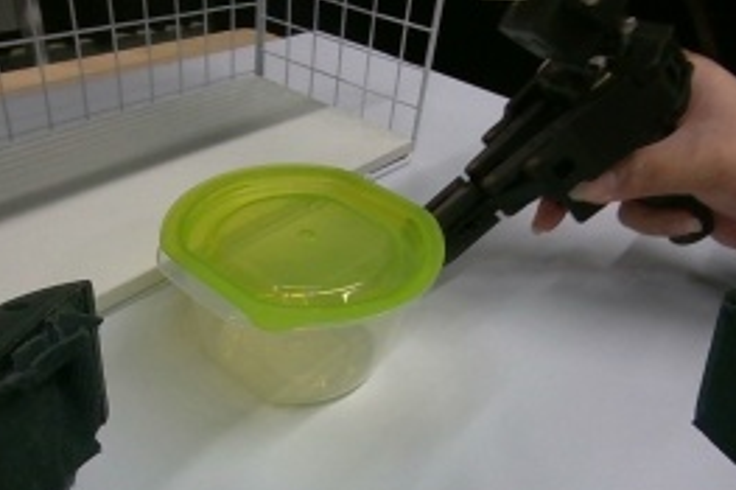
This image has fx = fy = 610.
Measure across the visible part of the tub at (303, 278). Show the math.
Real size ~ 9.9 cm
Edge pixels: (220, 362), (351, 174)
Size in the image = sqrt((351 - 220)**2 + (362 - 174)**2) = 229 px
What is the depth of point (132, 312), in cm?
27.4
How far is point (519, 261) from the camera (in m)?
0.344
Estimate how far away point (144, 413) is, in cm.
23.1
